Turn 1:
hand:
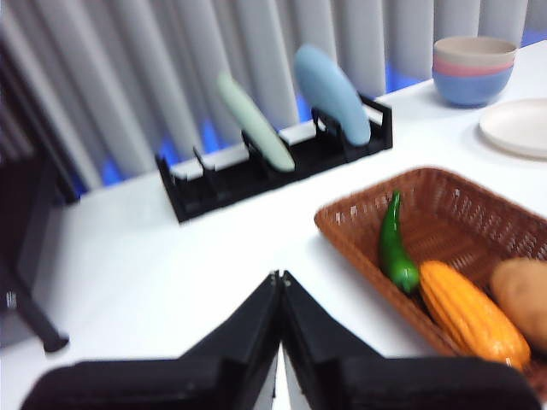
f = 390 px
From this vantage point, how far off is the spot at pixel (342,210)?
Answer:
Approx. 487 mm.
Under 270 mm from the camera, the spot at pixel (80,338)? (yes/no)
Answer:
No.
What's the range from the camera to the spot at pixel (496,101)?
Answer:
Approx. 810 mm.
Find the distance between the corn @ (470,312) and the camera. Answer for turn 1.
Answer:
Approx. 338 mm.
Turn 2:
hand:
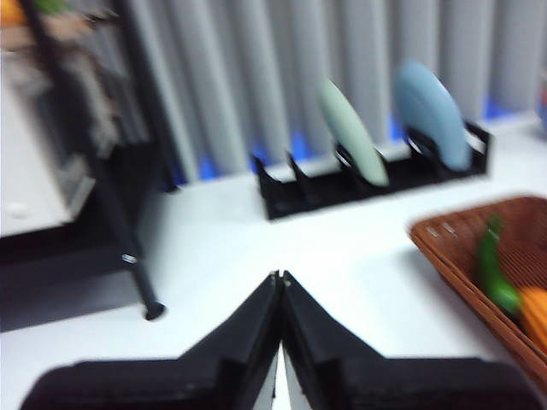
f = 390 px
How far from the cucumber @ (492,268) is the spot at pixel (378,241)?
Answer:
Approx. 162 mm.
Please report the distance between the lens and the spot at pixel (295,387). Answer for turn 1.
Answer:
Approx. 95 mm.
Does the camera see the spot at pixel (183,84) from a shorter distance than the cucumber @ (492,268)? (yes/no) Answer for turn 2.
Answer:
No.
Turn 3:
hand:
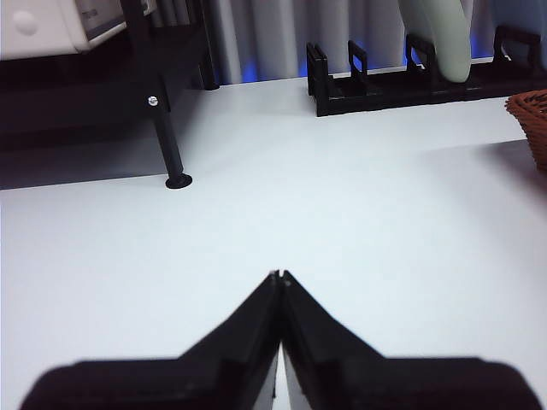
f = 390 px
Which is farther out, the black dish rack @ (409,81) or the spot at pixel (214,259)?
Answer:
The black dish rack @ (409,81).
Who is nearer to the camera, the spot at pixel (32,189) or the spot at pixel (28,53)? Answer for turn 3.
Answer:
The spot at pixel (28,53).
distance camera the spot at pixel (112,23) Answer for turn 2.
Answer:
Approx. 667 mm.
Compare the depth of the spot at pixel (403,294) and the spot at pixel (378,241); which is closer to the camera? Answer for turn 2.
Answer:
The spot at pixel (403,294).
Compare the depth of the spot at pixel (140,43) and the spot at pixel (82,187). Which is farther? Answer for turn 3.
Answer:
The spot at pixel (82,187).
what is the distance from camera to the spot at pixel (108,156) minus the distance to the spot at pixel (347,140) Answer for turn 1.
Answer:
Approx. 103 mm.
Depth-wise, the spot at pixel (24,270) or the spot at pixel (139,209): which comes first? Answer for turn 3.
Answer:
The spot at pixel (24,270).
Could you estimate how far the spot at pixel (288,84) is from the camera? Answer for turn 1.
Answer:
Approx. 835 mm.
